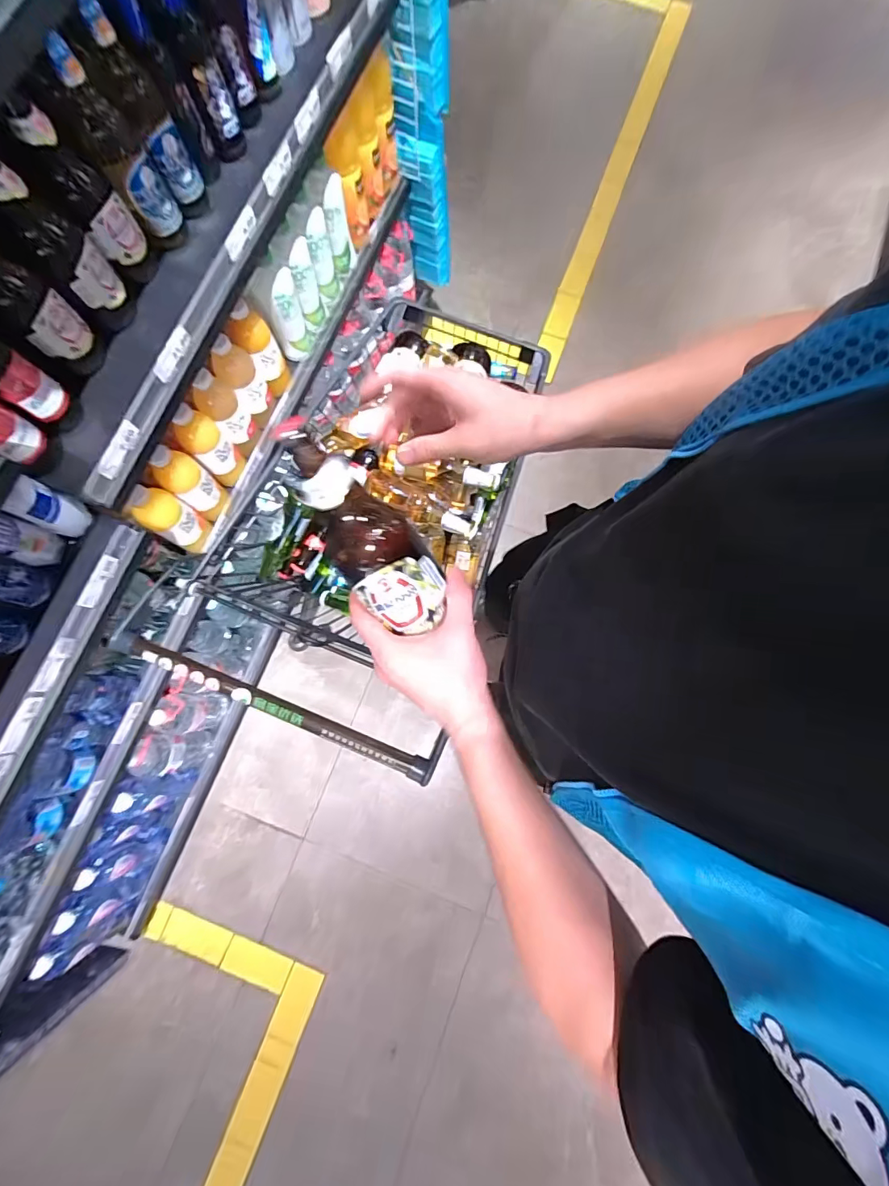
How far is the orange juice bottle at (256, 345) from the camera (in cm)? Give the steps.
Edge pixels: (232, 309), (288, 384)
True size ≈ 20.1 cm
Size in pixels = √((288 - 232)² + (384 - 309)²) = 94 px
Focal length ≈ 470 px
Distance from the camera = focal length × true size / size in pixels = 470 × 20.1 / 94 = 100.5 cm
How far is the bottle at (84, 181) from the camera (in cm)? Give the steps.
Edge pixels: (2, 108), (147, 264)
True size ≈ 30.3 cm
Size in pixels = √((147 - 2)² + (264 - 108)²) = 213 px
Distance from the camera = focal length × true size / size in pixels = 470 × 30.3 / 213 = 66.9 cm
